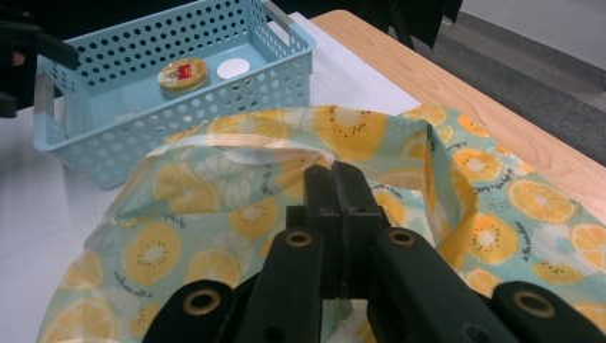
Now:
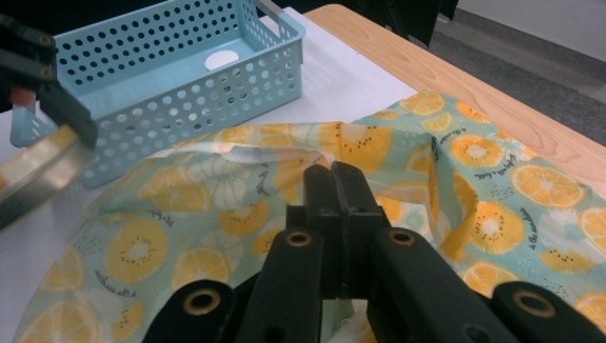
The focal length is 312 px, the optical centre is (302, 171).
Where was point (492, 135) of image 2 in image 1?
[491, 149]
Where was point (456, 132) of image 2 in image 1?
[457, 145]
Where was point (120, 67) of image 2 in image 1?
[132, 70]
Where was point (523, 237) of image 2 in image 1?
[517, 249]
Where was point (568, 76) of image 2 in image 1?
[567, 82]
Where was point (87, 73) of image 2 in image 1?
[100, 75]
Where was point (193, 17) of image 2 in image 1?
[204, 22]
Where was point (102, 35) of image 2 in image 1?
[116, 38]
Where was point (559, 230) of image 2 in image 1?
[551, 243]
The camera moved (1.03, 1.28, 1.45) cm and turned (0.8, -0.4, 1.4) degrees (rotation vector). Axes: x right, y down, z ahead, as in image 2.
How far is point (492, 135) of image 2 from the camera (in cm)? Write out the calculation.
In image 1: (491, 149)
Lens distortion: small
Without the rotation = (491, 149) rotated by (-0.8, 0.4, -1.4) degrees = (493, 149)
Shift in y = 149 - 135 = 14 px
Pixels from centre = 149 - 171 = -22 px
Depth = (focal length * move down - pixels from centre * move ahead) / shift = (312 * 1.28 - (-22) * 1.45) / 14 = (399.36 - (-31.9)) / 14 = 431.26 / 14 = 30.8 cm
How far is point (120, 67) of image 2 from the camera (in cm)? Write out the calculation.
In image 1: (132, 70)
Lens distortion: small
Without the rotation = (132, 70) rotated by (-0.8, 0.4, -1.4) degrees = (133, 79)
Shift in x = 133 - 120 = 13 px
Pixels from centre = 133 - 302 = -169 px
Depth = (focal length * move right - pixels from centre * move ahead) / shift = (312 * 1.03 - (-169) * 1.45) / 13 = (321.36 - (-245.05)) / 13 = 566.41 / 13 = 43.6 cm
